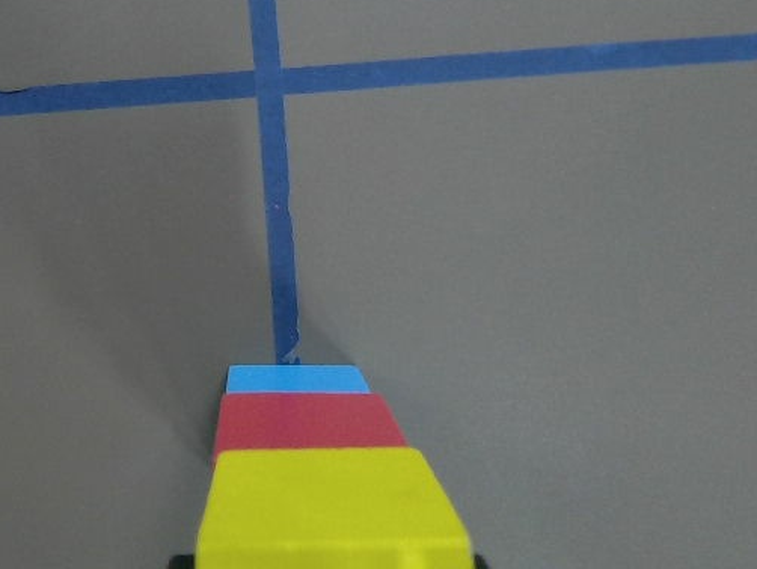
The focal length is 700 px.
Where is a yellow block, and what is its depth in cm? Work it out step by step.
Pixel: (312, 507)
Edges: (205, 508), (453, 508)
Apparent span = 453 − 205 = 248 px
Real span ≈ 5.1 cm
Depth = focal length × real span / apparent span = 700 × 5.1 / 248 = 14.4 cm
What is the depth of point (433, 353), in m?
0.27
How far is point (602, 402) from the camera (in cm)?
27.6
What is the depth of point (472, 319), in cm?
27.2
